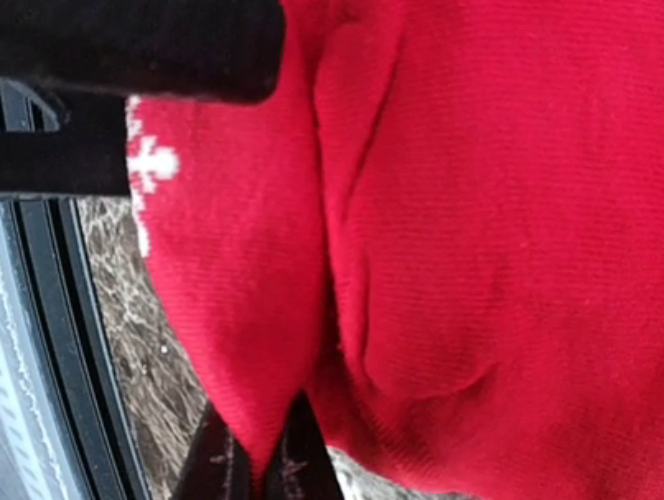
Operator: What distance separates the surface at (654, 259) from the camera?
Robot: It's about 2.3 in away.
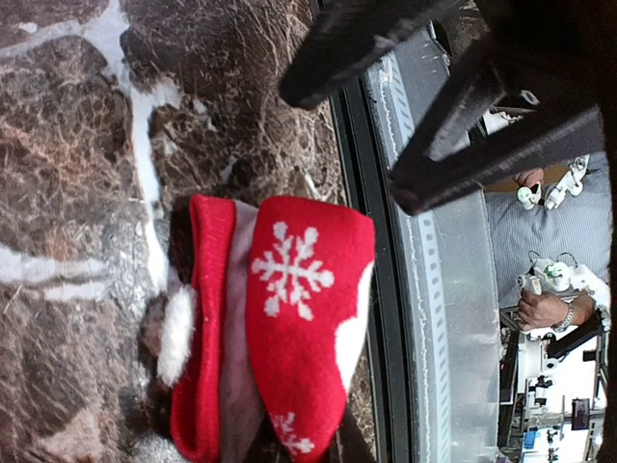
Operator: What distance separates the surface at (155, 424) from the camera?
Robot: It's about 2.6 in away.
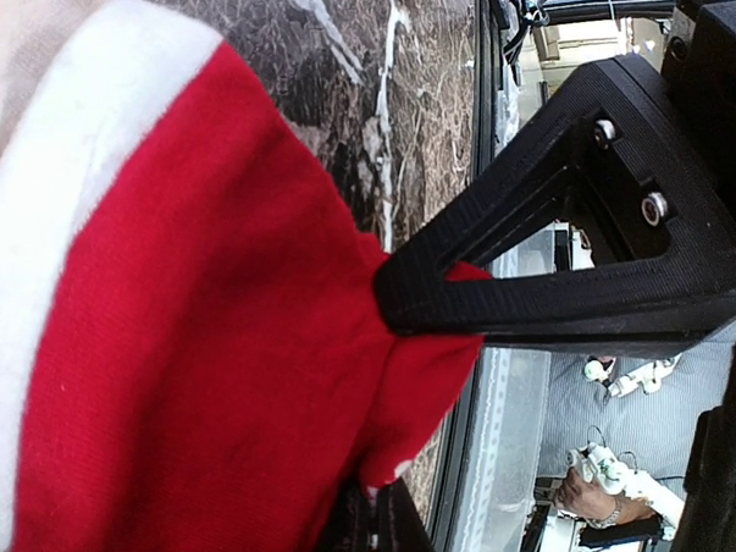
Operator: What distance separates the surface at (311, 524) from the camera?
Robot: It's about 2.8 in away.
